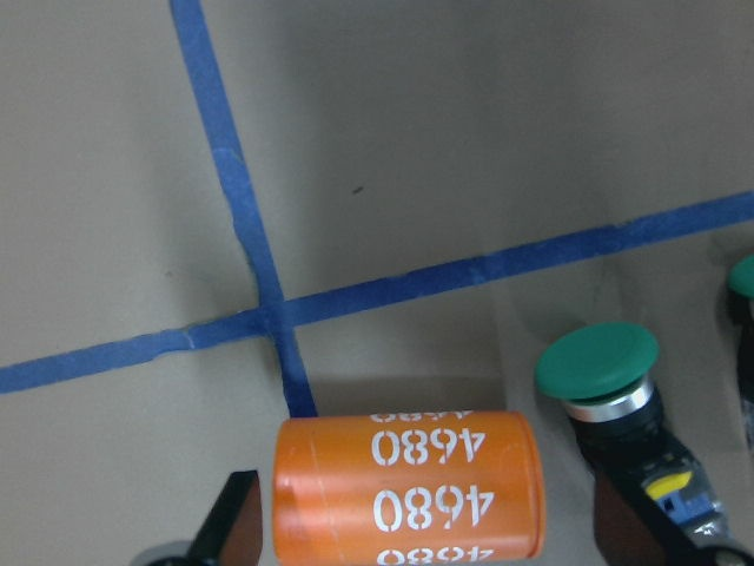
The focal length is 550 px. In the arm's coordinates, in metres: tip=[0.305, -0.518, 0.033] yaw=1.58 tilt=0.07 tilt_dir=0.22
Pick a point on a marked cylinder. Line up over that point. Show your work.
Marked cylinder: pixel (408, 484)
Spot straight below the gripper: (422, 481)
Offset right in the image ≈ -0.005 m
Offset up in the image ≈ 0.000 m
Image right, in the arm's axes = (cos(yaw), sin(yaw)) = (cos(1.58), sin(1.58)) = (-0.009, 1.000)
Image up, in the arm's axes = (-sin(yaw), cos(yaw)) = (-1.000, -0.009)
Move = offset right * image right + offset up * image up = -0.005 * (-0.009, 1.000) + 0.000 * (-1.000, -0.009) = (0.000, -0.005) m
New position = tip + move = (0.305, -0.518) + (0.000, -0.005) = (0.305, -0.523) m
Length of the move = sqrt(0.000^2 + (-0.005)^2) = 0.005 m
Already lined up (within 0.02 m)? 0.005 < 0.02, so yes
